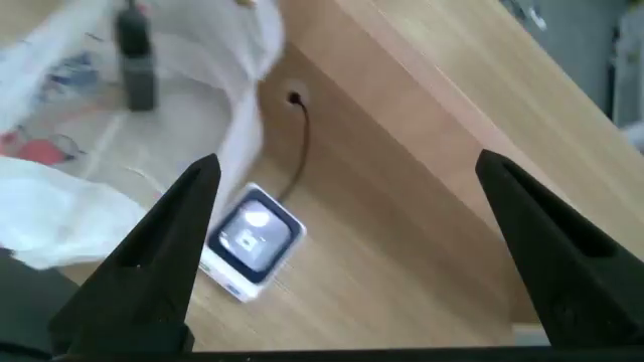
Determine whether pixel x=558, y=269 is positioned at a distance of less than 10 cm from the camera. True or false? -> true
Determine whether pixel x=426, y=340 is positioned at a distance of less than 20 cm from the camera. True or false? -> false
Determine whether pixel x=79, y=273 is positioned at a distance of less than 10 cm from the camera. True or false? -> false
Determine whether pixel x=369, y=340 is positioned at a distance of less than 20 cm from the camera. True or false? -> false
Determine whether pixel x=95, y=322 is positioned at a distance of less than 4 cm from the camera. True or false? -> false
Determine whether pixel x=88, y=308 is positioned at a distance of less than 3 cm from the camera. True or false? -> false
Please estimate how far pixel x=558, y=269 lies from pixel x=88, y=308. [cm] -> approx. 10.3 cm
